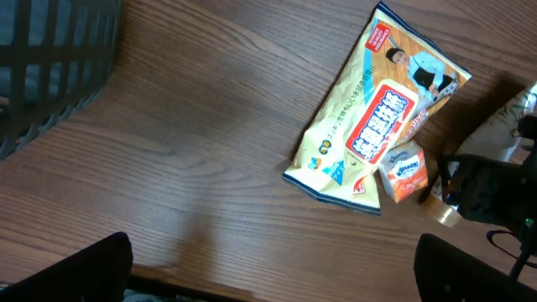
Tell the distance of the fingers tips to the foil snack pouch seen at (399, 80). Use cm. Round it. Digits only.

30

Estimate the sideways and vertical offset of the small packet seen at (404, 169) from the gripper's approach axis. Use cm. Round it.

17 right; 10 down

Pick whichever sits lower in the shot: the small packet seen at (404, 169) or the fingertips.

The fingertips.

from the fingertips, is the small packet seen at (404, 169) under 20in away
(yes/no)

Yes.

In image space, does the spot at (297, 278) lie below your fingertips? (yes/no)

Yes.

